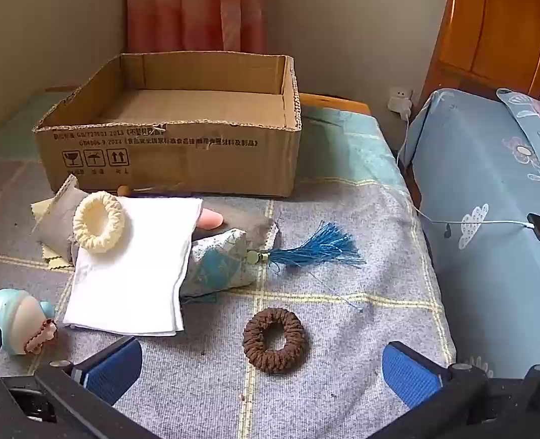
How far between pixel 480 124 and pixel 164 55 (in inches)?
32.44

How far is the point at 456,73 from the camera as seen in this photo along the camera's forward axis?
1032mm

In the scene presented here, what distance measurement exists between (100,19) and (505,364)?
107.3cm

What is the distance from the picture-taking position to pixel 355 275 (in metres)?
0.297

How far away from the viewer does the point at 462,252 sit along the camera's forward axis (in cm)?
76.5

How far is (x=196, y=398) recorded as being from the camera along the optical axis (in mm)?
211

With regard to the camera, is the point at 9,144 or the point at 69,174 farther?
the point at 9,144

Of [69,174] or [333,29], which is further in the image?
[333,29]

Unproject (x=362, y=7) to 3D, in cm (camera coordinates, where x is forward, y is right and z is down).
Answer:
(111.0, 31.3, -73.3)

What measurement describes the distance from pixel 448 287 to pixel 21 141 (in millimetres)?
876

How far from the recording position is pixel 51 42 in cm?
54.4

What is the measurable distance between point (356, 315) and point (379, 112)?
4.103ft

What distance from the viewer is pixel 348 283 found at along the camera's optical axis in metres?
0.292

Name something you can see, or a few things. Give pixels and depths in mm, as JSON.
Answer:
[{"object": "bed", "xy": [528, 273], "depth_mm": 529}]

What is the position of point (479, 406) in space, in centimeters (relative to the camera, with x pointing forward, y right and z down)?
(8.0, 5.7, 4.9)

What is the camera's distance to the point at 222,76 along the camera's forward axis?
51.1cm

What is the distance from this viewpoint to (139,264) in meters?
0.257

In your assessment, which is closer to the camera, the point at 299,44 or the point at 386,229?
the point at 386,229
